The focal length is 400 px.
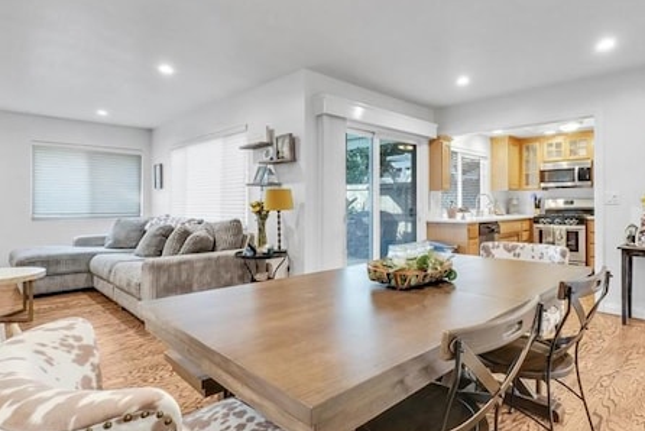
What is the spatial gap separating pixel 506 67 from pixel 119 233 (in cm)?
526

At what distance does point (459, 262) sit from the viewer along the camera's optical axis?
2382 millimetres

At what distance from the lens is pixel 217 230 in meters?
4.46

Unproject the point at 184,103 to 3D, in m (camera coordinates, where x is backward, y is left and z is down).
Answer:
(-5.39, 1.80, -1.49)

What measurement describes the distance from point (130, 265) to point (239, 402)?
325 cm

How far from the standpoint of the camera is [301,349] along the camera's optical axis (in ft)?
3.50

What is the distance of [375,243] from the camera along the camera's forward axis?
15.9 feet

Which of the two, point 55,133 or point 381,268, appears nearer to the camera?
point 381,268

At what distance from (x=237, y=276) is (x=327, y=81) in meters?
2.20

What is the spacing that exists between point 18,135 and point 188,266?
4101mm

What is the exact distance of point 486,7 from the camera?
254 cm

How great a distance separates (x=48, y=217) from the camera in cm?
633

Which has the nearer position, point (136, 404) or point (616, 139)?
point (136, 404)

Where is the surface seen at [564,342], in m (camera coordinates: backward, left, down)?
(-1.72, -1.10, 0.57)

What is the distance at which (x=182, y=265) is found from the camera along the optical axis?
3.76 m

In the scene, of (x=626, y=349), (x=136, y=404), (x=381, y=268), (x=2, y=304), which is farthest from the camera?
(x=2, y=304)

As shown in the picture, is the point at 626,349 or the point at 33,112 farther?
the point at 33,112

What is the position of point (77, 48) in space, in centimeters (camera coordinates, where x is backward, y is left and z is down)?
(-353, 206, -142)

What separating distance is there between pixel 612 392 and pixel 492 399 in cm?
172

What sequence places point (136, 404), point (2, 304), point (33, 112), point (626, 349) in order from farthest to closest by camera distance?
point (33, 112), point (2, 304), point (626, 349), point (136, 404)

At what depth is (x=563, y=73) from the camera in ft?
12.1

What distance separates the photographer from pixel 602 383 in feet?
7.67

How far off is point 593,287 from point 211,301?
1.52m
